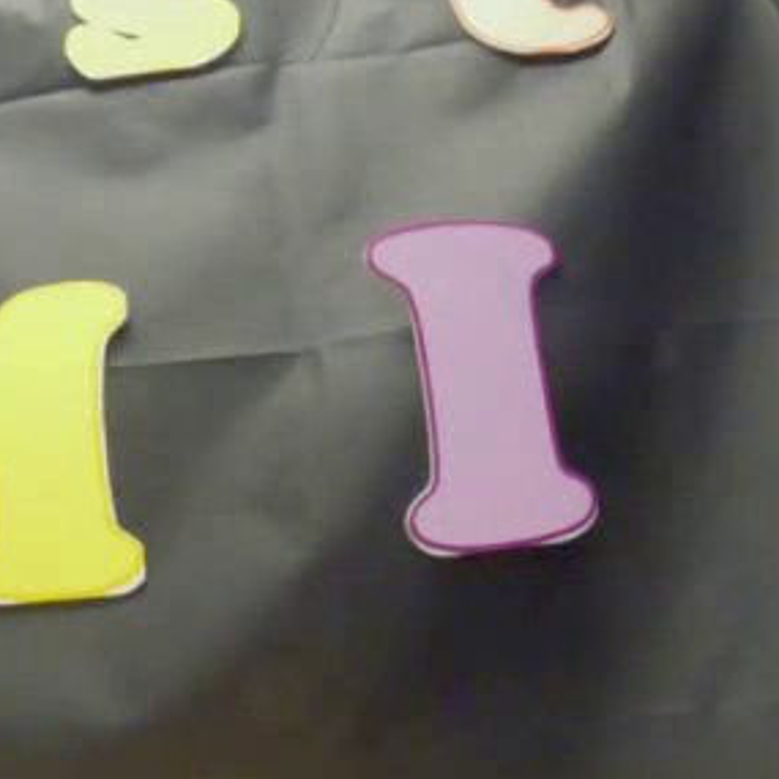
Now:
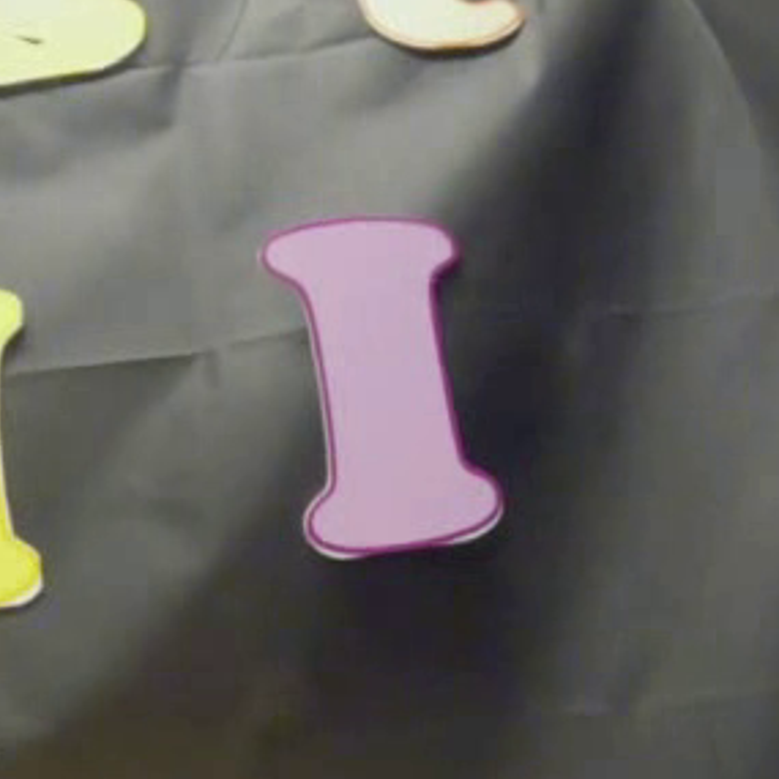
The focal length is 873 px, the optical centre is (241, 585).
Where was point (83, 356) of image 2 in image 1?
[185, 351]
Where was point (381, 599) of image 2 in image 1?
[476, 597]
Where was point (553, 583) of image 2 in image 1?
[644, 585]
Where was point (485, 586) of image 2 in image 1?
[578, 586]
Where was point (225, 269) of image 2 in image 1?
[326, 268]
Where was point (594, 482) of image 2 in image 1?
[685, 487]
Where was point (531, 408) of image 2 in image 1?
[627, 413]
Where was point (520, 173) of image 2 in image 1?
[615, 180]
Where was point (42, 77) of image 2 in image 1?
[139, 73]
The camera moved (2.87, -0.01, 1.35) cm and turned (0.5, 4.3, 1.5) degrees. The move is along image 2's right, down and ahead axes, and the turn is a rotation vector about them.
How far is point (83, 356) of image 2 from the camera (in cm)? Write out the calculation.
Same point in image 1: (185, 351)
Lens distortion: too large to triangulate
Estimated depth ≈ 73.0 cm
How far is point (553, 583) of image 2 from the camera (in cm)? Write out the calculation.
Same point in image 1: (644, 585)
Lens distortion: too large to triangulate
Estimated depth ≈ 67.4 cm
